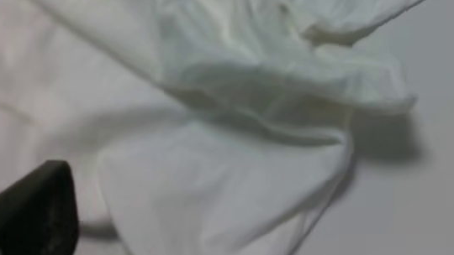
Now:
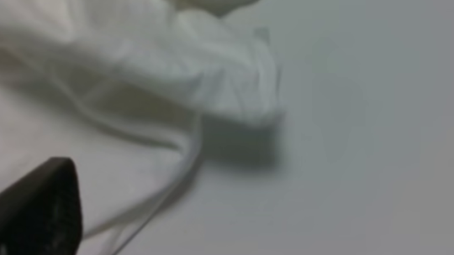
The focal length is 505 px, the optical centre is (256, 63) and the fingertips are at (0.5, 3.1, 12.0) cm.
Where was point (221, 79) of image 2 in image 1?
[361, 79]
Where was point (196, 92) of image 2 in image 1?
[345, 90]
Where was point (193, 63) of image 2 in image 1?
[339, 69]
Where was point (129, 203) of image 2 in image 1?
[308, 191]
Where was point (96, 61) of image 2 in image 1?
[274, 76]
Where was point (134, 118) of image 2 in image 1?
[301, 123]
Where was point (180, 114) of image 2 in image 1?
[335, 116]
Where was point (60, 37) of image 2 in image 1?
[250, 62]
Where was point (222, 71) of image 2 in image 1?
[360, 73]
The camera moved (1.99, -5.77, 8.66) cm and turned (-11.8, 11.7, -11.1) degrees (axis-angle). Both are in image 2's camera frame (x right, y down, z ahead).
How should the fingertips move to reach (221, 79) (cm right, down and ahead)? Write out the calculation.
Same point in image 1: (361, 79)
Lens distortion: small
Without the rotation = (361, 79) rotated by (11.8, -11.7, 11.1) degrees = (262, -15)
Disparity in y = -15 - 79 = -94 px
Pixels from centre = -15 - 63 = -78 px
Depth = (focal length * move down - pixels from centre * move ahead) / disparity = (505 * (-5.77) - (-78) * 8.66) / (-94) = (-2913.85 - (-675.48)) / (-94) = -2238.37 / (-94) = 23.8 cm
Right of the camera = (x - centre x) * depth / focal length = (221 - 256) * 23.8 / 505 = -1.6 cm
Down from the camera = (y - centre y) * depth / focal length = (79 - 63) * 23.8 / 505 = 0.8 cm
Offset = (right, down, depth) - fingertips = (-1.6, 0.8, 23.8) - (0.5, 3.1, 12.0) = (-2.1, -2.3, 11.8) cm
Between the fingers? no
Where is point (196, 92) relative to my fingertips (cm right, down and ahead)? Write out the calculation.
Same point in image 1: (345, 90)
Lens distortion: small
Without the rotation = (345, 90) rotated by (11.8, -11.7, 11.1) degrees = (245, -7)
Disparity in y = -7 - 92 = -99 px
Pixels from centre = -7 - 63 = -70 px
Depth = (focal length * move down - pixels from centre * move ahead) / disparity = (505 * (-5.77) - (-70) * 8.66) / (-99) = (-2913.85 - (-606.2)) / (-99) = -2307.65 / (-99) = 23.3 cm
Right of the camera = (x - centre x) * depth / focal length = (196 - 256) * 23.3 / 505 = -2.8 cm
Down from the camera = (y - centre y) * depth / focal length = (92 - 63) * 23.3 / 505 = 1.3 cm
Offset = (right, down, depth) - fingertips = (-2.8, 1.3, 23.3) - (0.5, 3.1, 12.0) = (-3.3, -1.8, 11.3) cm
Between the fingers? no
